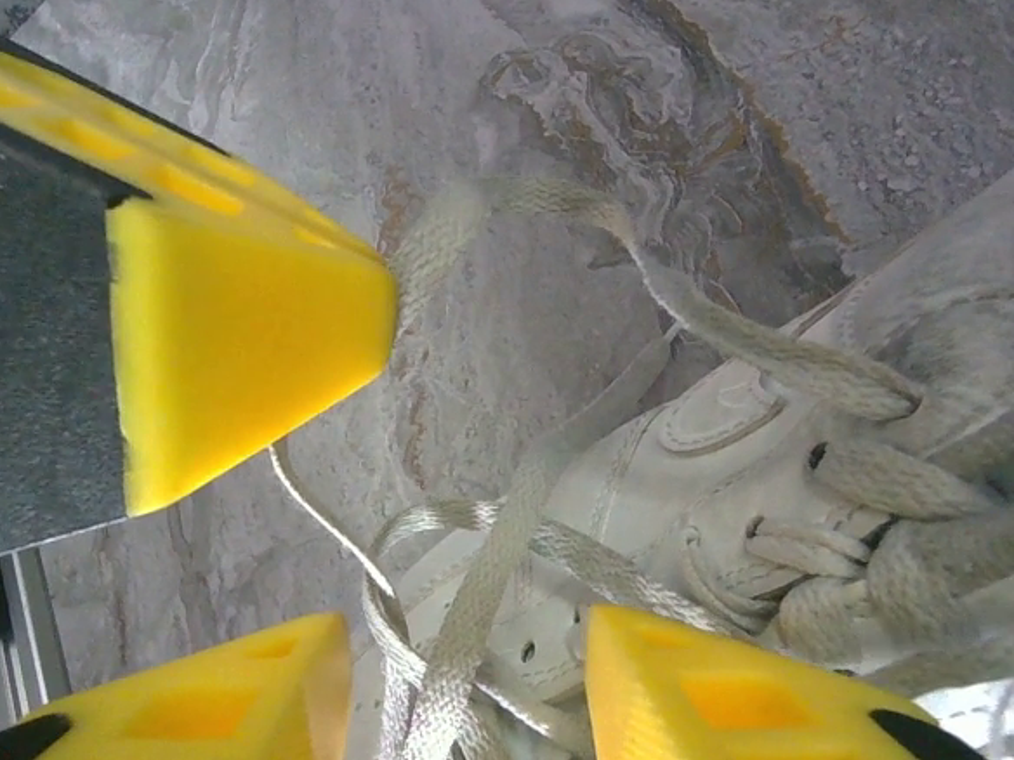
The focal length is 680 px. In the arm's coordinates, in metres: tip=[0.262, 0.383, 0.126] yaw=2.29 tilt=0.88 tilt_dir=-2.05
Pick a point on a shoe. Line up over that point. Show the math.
Shoe: pixel (808, 507)
Going straight down, the gripper lands at: (550, 640)
Gap right in the image ≈ 0.046 m
Gap up in the image ≈ 0.016 m
Image right, in the arm's axes = (cos(yaw), sin(yaw)) = (cos(2.29), sin(2.29)) = (-0.659, 0.752)
Image up, in the arm's axes = (-sin(yaw), cos(yaw)) = (-0.752, -0.659)
Move = gap right * image right + gap up * image up = 0.046 * (-0.659, 0.752) + 0.016 * (-0.752, -0.659) = (-0.042, 0.024) m
Goal = tip + move = (0.262, 0.383) + (-0.042, 0.024) = (0.220, 0.407) m
Distance to move = sqrt((-0.042)^2 + 0.024^2) = 0.048 m
Already lined up (within 0.02 m)? 0.048 >= 0.02, so no
